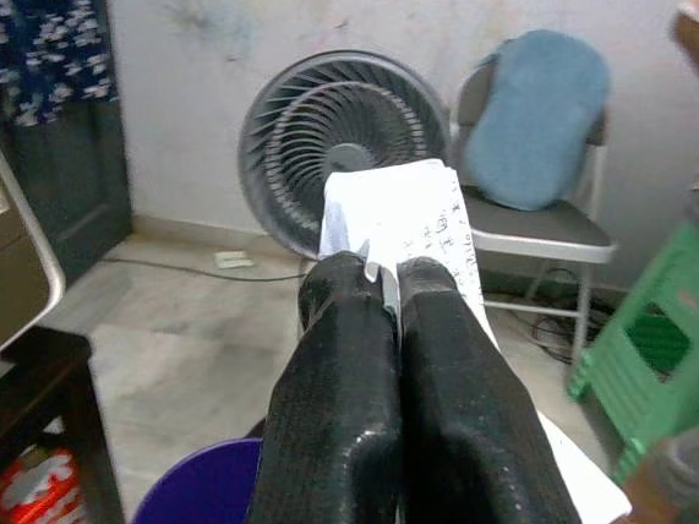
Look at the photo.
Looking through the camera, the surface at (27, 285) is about 0.509m away.
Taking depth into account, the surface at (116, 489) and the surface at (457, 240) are 0.859m apart.
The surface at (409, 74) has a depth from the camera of 0.554m.
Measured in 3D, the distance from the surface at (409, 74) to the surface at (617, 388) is 0.844m.
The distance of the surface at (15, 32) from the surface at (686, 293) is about 1.345m.
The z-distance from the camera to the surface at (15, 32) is 0.922m.
